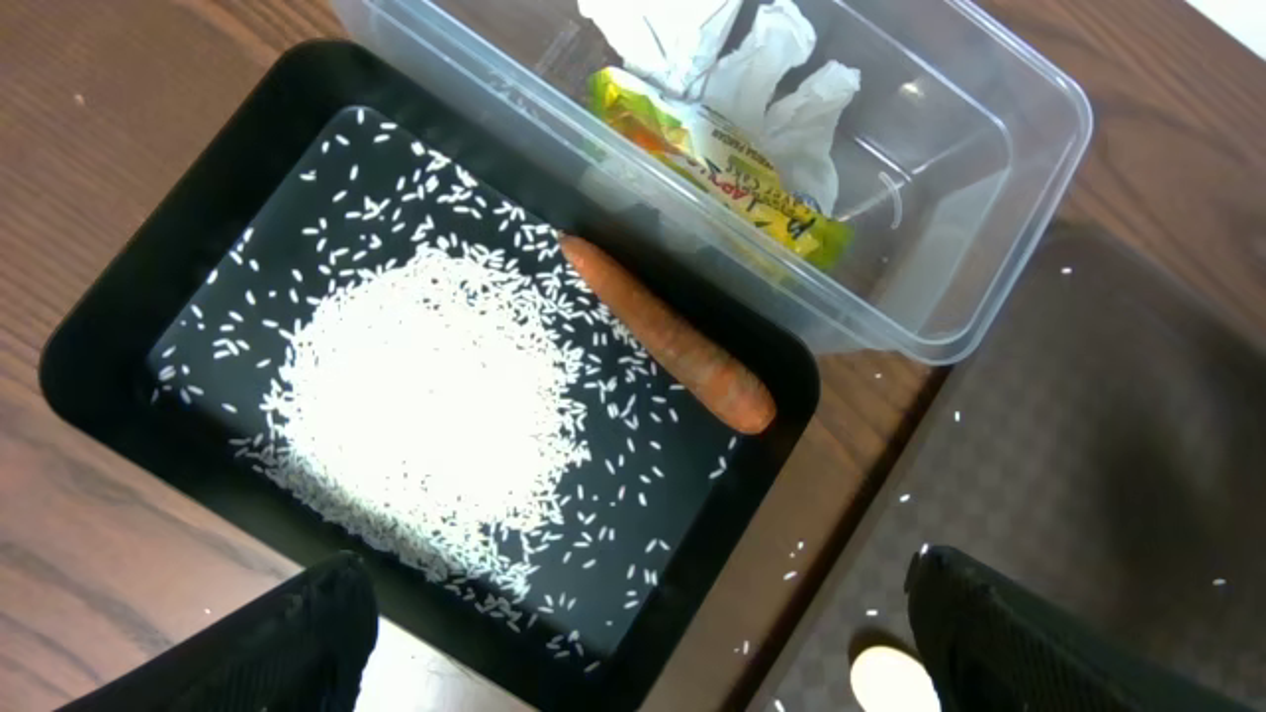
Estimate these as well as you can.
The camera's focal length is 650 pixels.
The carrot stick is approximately 2.2 centimetres in width.
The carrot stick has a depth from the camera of 29.1 centimetres.
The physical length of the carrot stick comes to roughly 12.6 centimetres.
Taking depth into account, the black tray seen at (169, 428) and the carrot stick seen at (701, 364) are 23.6 centimetres apart.
